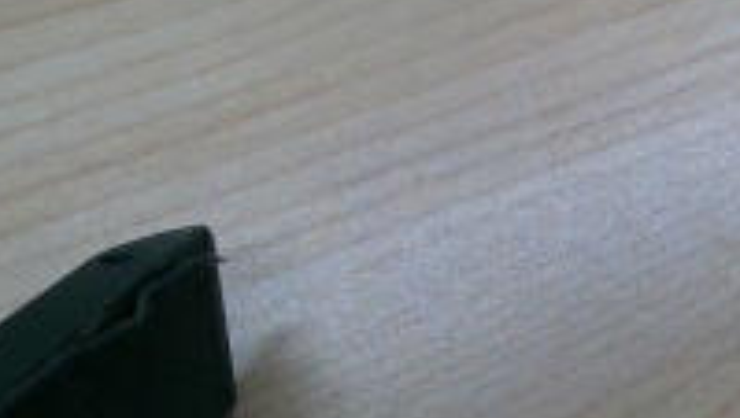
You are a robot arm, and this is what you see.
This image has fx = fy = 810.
the spot at x=656, y=27 camera depth	11.6 cm
the spot at x=83, y=149 to the spot at x=564, y=146 dist	6.8 cm
the spot at x=83, y=149 observed depth	12.4 cm
the spot at x=523, y=271 range from camera	10.3 cm
measured depth of the spot at x=671, y=112	11.0 cm
the spot at x=564, y=146 z distance from camera	11.0 cm
camera depth of the spot at x=523, y=72	11.7 cm
